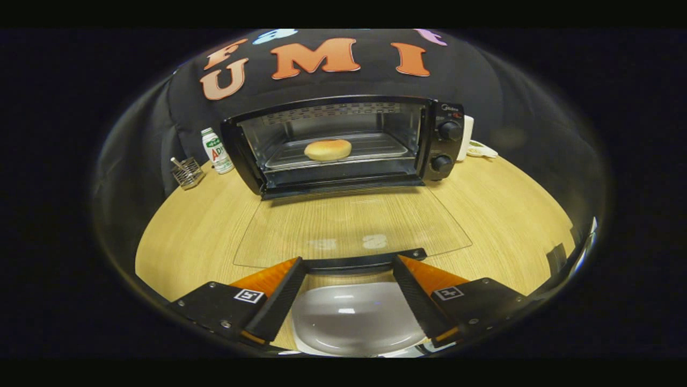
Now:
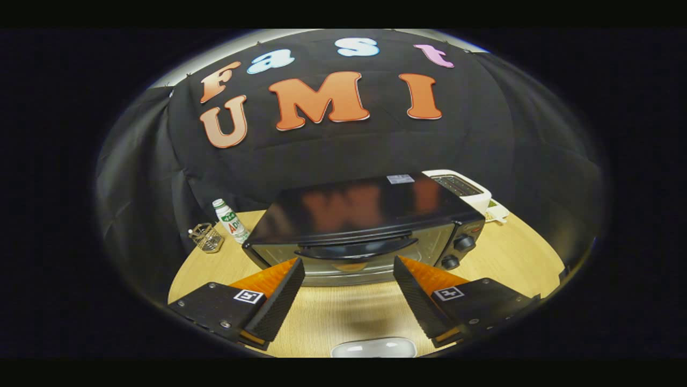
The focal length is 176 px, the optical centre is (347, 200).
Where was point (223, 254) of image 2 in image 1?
[200, 187]
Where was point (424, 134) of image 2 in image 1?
[413, 88]
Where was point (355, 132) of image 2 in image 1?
[345, 80]
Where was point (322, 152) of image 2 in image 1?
[312, 98]
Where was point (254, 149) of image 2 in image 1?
[248, 96]
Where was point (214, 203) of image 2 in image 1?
[202, 130]
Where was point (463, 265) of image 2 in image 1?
[451, 184]
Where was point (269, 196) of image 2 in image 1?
hidden
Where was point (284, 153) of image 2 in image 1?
[275, 100]
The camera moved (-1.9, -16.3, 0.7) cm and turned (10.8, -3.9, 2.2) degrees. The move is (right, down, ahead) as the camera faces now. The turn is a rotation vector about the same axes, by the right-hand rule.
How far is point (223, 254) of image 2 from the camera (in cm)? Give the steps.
Match in image 1: (200, 187)
Lens distortion: too large to triangulate
Depth by eye ≈ 47.7 cm
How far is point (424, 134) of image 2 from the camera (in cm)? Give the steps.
Match in image 1: (413, 88)
Lens distortion: too large to triangulate
Depth by eye ≈ 76.5 cm
